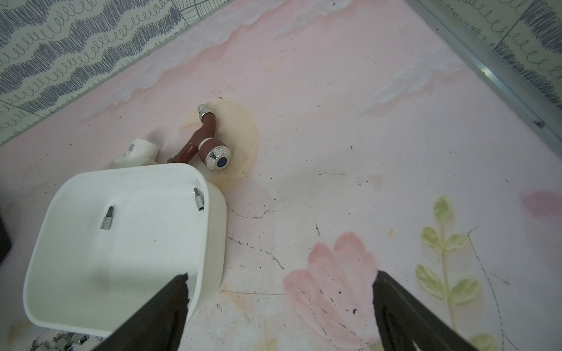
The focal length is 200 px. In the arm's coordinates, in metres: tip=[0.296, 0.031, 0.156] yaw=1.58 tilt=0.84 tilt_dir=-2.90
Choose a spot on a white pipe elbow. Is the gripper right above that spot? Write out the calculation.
White pipe elbow: pixel (140, 152)
Where the gripper would land: (310, 263)
Error right in the image ≈ -0.242 m
Error up in the image ≈ 0.139 m
Image right, in the arm's axes = (cos(yaw), sin(yaw)) = (cos(1.58), sin(1.58)) = (-0.009, 1.000)
Image up, in the arm's axes = (-sin(yaw), cos(yaw)) = (-1.000, -0.009)
Move = error right * image right + error up * image up = -0.242 * (-0.009, 1.000) + 0.139 * (-1.000, -0.009) = (-0.137, -0.243) m
Goal = tip + move = (0.296, 0.031) + (-0.137, -0.243) = (0.159, -0.212) m
Distance to move = sqrt((-0.137)^2 + (-0.243)^2) = 0.279 m
Lined up (within 0.02 m)? 0.279 >= 0.02, so no
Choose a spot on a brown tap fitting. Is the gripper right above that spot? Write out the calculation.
Brown tap fitting: pixel (210, 143)
Where the gripper would land: (310, 263)
Error right in the image ≈ -0.123 m
Error up in the image ≈ 0.138 m
Image right, in the arm's axes = (cos(yaw), sin(yaw)) = (cos(1.58), sin(1.58)) = (-0.009, 1.000)
Image up, in the arm's axes = (-sin(yaw), cos(yaw)) = (-1.000, -0.009)
Move = error right * image right + error up * image up = -0.123 * (-0.009, 1.000) + 0.138 * (-1.000, -0.009) = (-0.137, -0.124) m
Goal = tip + move = (0.296, 0.031) + (-0.137, -0.124) = (0.159, -0.093) m
Distance to move = sqrt((-0.137)^2 + (-0.124)^2) = 0.185 m
Lined up (within 0.02 m)? 0.185 >= 0.02, so no
